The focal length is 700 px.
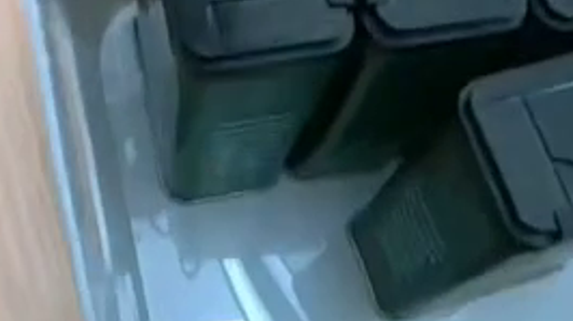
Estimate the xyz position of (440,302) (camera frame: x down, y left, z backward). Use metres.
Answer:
(0.033, -0.036, -0.162)

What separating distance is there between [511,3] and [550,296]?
0.333 ft

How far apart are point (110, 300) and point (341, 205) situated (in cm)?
6.7

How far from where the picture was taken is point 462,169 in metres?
0.122

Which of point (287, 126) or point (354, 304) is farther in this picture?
point (354, 304)

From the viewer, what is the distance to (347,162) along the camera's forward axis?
0.169 meters

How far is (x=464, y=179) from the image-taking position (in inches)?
4.82

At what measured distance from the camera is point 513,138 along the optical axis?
11.7 cm

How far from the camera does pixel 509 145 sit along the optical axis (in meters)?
0.117

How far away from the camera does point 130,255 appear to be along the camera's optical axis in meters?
0.181

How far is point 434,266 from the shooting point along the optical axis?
14.4cm

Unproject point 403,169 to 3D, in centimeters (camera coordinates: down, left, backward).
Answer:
(0.2, -2.4, -14.5)

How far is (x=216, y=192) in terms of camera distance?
0.596ft

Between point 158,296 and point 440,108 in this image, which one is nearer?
point 440,108

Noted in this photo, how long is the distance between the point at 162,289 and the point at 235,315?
0.81 inches

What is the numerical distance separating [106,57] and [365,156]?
0.257 ft

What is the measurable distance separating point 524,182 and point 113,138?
11.4cm

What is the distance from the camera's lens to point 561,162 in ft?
0.383

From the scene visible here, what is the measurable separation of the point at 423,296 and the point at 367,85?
0.052m

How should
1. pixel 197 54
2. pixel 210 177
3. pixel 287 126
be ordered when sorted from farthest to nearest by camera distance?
pixel 210 177 → pixel 287 126 → pixel 197 54

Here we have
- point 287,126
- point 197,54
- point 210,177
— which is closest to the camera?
point 197,54

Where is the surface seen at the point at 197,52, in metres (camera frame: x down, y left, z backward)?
(-0.017, 0.014, -0.114)

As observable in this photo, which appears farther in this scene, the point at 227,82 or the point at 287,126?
the point at 287,126
